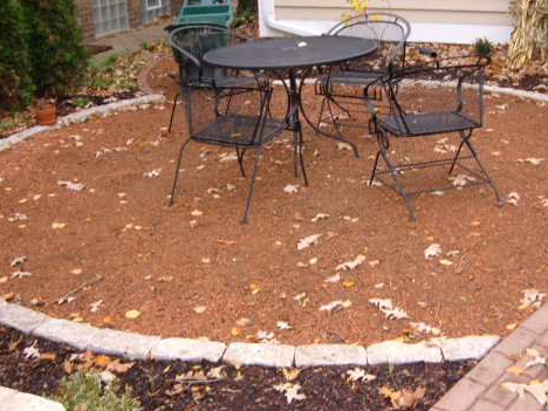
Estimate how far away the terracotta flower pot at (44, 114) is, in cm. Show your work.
Opposite edges: (35, 115), (56, 115)
Real span ≈ 20.4 cm
Span in pixels = 56 − 35 = 21 px
Focal length ≈ 690 px
Distance = focal length × real span / span in pixels = 690 × 20.4 / 21 = 670.3 cm
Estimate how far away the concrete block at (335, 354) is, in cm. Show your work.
Opposite edges: (294, 356), (366, 354)
Real span ≈ 34.1 cm
Span in pixels = √((366 − 294)² + (356 − 354)²) = 72 px
Distance = focal length × real span / span in pixels = 690 × 34.1 / 72 = 326.8 cm
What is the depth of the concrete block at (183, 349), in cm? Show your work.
Opposite edges: (152, 347), (224, 352)
Real span ≈ 35.0 cm
Span in pixels = √((224 − 152)² + (352 − 347)²) = 72 px
Distance = focal length × real span / span in pixels = 690 × 35.0 / 72 = 335.4 cm
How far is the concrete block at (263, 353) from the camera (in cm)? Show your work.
Opposite edges: (224, 352), (294, 357)
Real span ≈ 33.6 cm
Span in pixels = √((294 − 224)² + (357 − 352)²) = 70 px
Distance = focal length × real span / span in pixels = 690 × 33.6 / 70 = 331.2 cm
